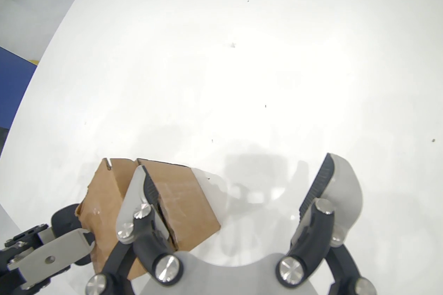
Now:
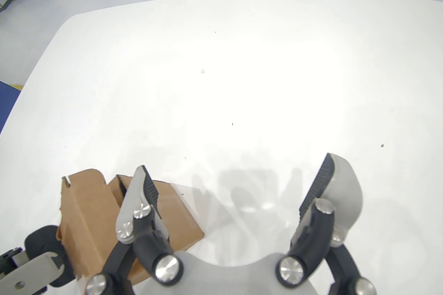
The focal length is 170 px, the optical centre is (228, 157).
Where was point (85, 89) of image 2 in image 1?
[105, 63]
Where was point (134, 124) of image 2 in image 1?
[157, 101]
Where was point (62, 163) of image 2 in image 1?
[81, 139]
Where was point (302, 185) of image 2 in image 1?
hidden
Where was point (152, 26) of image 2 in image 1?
out of view
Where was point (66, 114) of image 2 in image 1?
[85, 89]
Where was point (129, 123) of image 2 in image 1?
[151, 99]
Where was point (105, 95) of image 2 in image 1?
[126, 69]
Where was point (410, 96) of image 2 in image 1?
out of view
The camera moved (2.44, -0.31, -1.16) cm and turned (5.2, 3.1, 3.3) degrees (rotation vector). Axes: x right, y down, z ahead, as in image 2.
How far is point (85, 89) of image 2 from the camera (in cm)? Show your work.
Match in image 1: (105, 63)
Lens distortion: too large to triangulate
Depth ≈ 31.3 cm
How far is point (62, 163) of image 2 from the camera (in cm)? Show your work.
Match in image 1: (81, 139)
Lens distortion: too large to triangulate
Depth ≈ 27.4 cm
